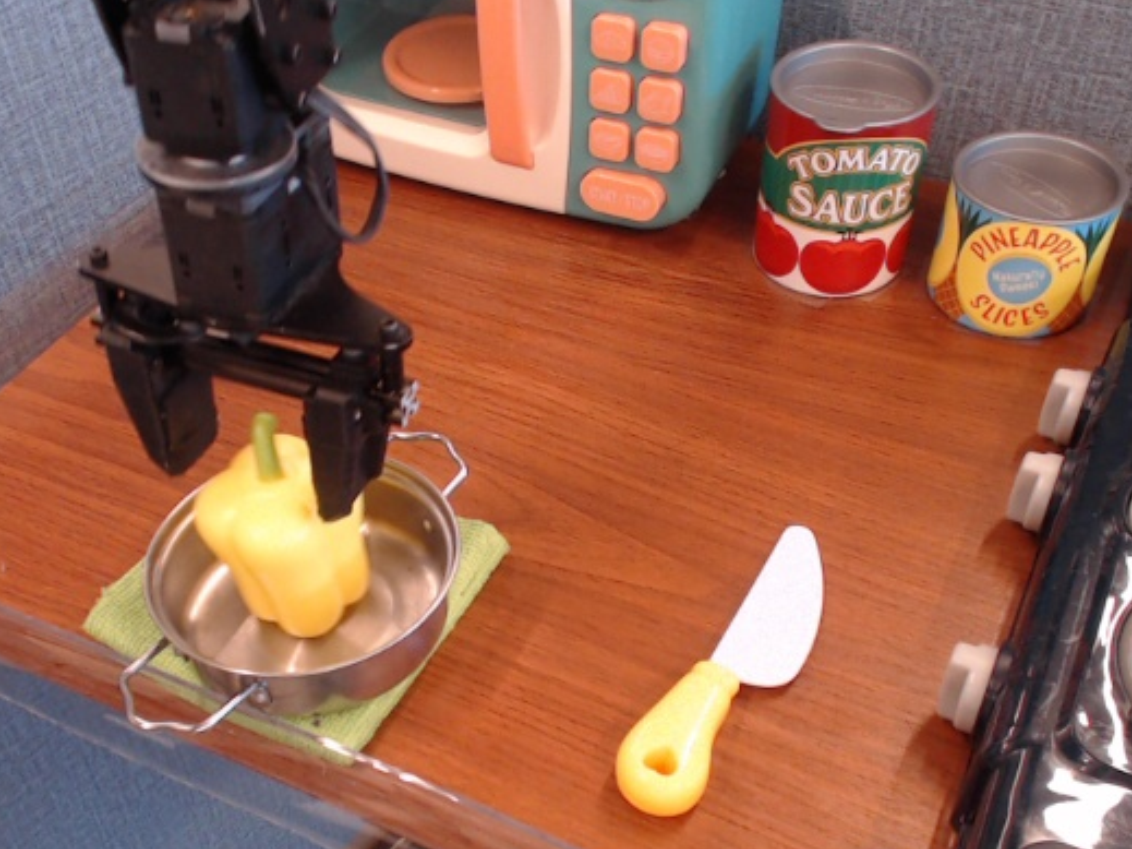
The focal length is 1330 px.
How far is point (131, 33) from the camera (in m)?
0.310
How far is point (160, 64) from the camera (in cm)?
31.4
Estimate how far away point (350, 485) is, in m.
0.382
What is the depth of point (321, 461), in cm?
37.7
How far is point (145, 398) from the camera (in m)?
0.388
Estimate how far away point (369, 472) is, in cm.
40.6
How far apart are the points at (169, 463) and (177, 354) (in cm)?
3.8
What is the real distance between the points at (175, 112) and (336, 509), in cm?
12.1
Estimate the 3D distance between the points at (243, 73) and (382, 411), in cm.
9.8
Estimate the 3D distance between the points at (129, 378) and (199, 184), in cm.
8.3
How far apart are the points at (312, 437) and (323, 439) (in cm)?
0.3
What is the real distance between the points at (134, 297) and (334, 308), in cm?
6.5
